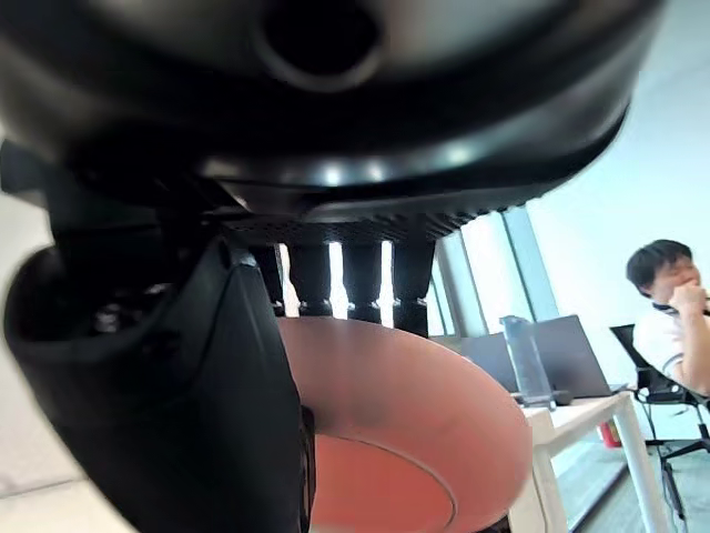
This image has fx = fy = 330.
The spot at (73,127) — depth? 45 mm.
The spot at (199,492) to the spot at (325,459), how far? 80 mm.
What's the difference between how far the spot at (298,250) is and how far the spot at (292,224) is from the camera? 38 mm.
